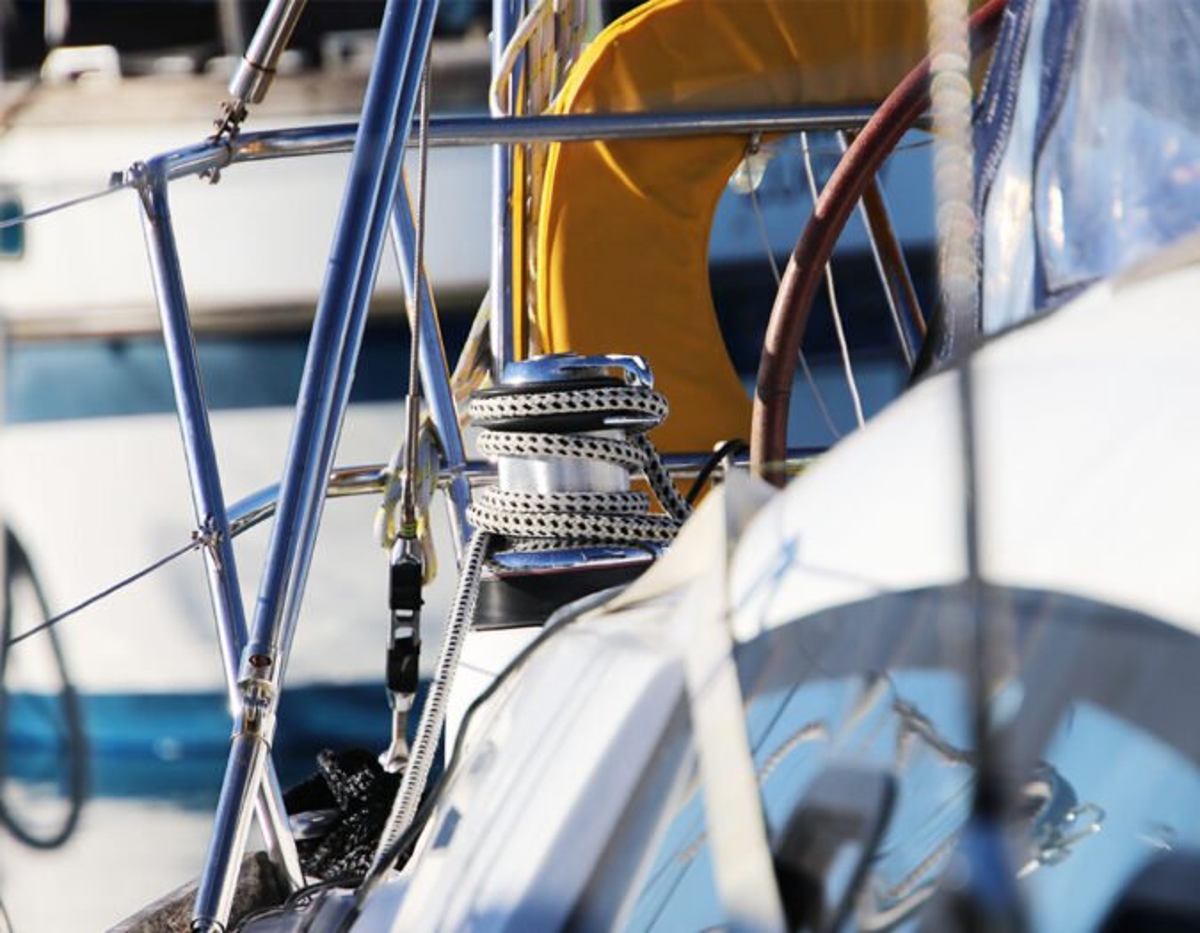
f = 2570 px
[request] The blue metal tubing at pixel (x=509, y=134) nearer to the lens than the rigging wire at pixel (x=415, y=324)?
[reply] Nope
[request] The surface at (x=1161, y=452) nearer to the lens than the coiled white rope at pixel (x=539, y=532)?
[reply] Yep
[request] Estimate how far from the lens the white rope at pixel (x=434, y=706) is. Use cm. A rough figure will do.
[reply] 174 cm
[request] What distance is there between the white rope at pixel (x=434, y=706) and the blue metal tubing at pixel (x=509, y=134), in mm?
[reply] 610 mm
